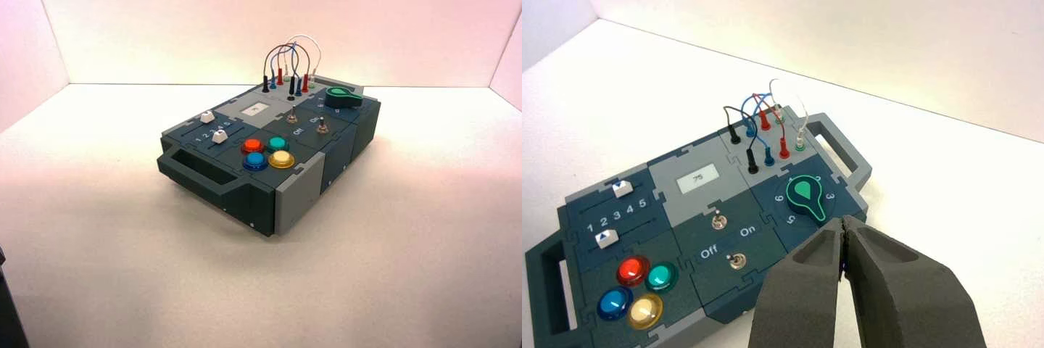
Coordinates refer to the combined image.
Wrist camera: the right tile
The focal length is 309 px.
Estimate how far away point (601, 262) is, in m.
0.331
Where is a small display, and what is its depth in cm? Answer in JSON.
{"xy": [697, 177], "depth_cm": 38.9}
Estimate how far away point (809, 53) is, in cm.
56.3
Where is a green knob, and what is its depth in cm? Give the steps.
Location: (806, 197)
Endpoints: (787, 202), (823, 198)
Size in pixels = √((823 - 787)² + (202 - 198)²) = 36 px
Physical size ≈ 4.1 cm
Distance from the camera = focal length × physical size / size in pixels = 309 × 4.1 / 36 = 35.2 cm
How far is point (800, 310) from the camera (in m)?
0.070
